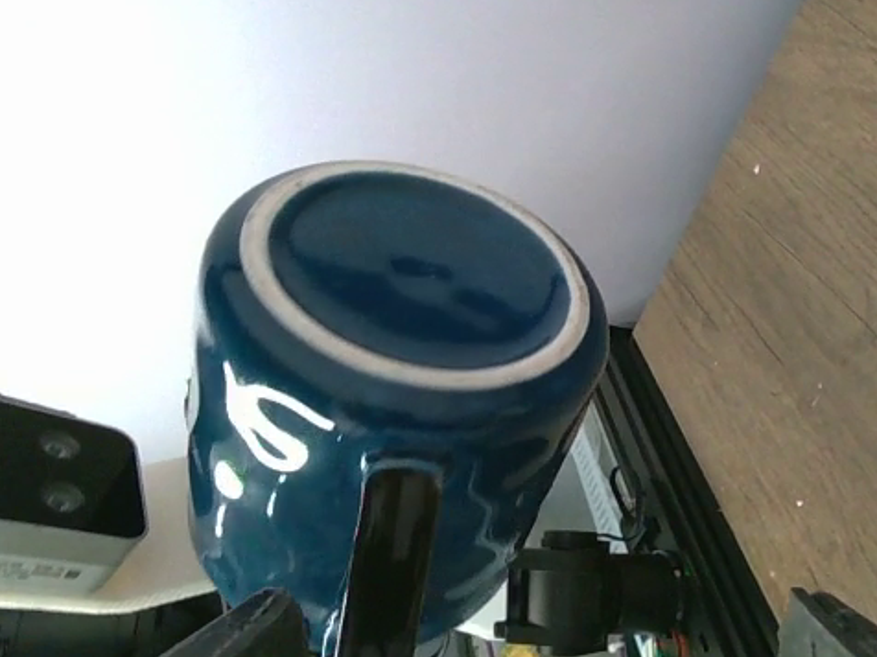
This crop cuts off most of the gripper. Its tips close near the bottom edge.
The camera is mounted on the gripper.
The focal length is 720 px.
Tell me the up/down offset of the mug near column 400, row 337 relative to the end effector's line of sight in the wrist image.
Offset is 22 mm up.
What's the z-distance of the mug from the camera?
Approximately 132 mm.
The mug sideways from the fingers: how far?
That's 27 mm to the left.
